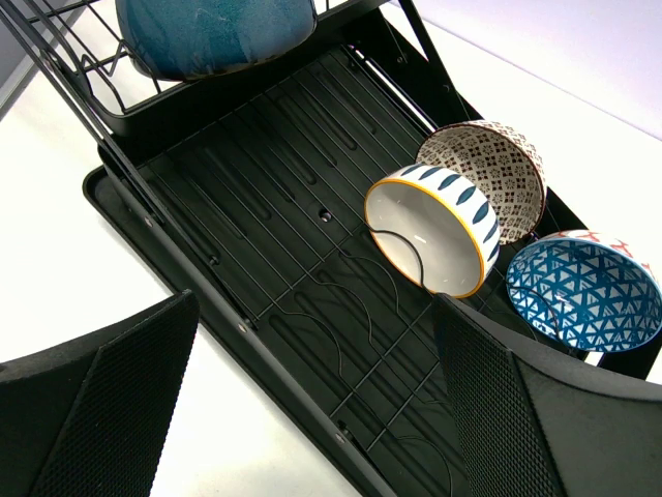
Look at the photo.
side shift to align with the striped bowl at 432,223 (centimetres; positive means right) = 9.1
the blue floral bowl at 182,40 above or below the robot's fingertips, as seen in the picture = above
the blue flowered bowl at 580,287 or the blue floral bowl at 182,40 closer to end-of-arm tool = blue floral bowl
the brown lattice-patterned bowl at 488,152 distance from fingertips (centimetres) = 28.3
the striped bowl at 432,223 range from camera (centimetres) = 34.0
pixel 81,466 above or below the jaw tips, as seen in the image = below
